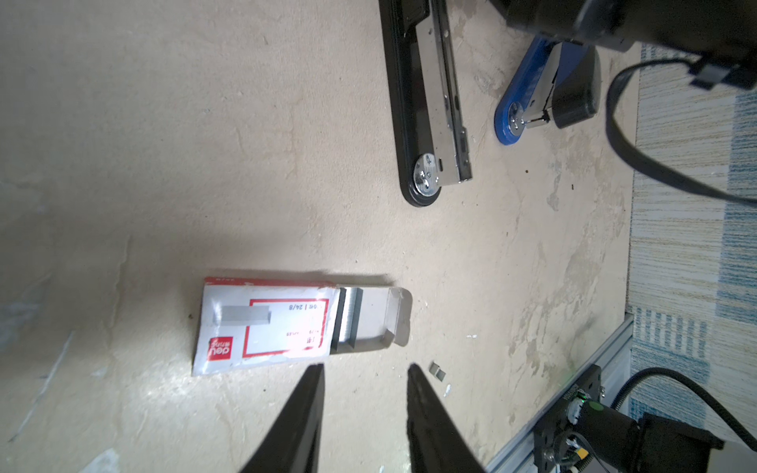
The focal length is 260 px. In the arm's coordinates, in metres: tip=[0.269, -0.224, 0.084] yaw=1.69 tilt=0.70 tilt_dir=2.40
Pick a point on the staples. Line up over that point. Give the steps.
Staples: at (348, 319)
Spot straight below the gripper: (301, 325)
Error right in the image ≈ 0.033 m
Error up in the image ≈ -0.005 m, after correcting for the viewing angle (in raw pixels, the point is above the landing spot)
Image right, in the arm's axes = (cos(yaw), sin(yaw)) = (cos(1.69), sin(1.69)) = (-0.119, 0.993)
Image up, in the arm's axes = (-sin(yaw), cos(yaw)) = (-0.993, -0.119)
Move = error right · image right + error up · image up = 0.033 · (-0.119, 0.993) + (-0.005) · (-0.993, -0.119) = (0.001, 0.033) m
Goal = tip + move = (0.269, -0.224) + (0.001, 0.033) = (0.270, -0.191) m
Distance to move = √(0.001² + 0.033²) = 0.033 m
Lined up before the move (within 0.02 m)? 0.033 ≥ 0.02, so no
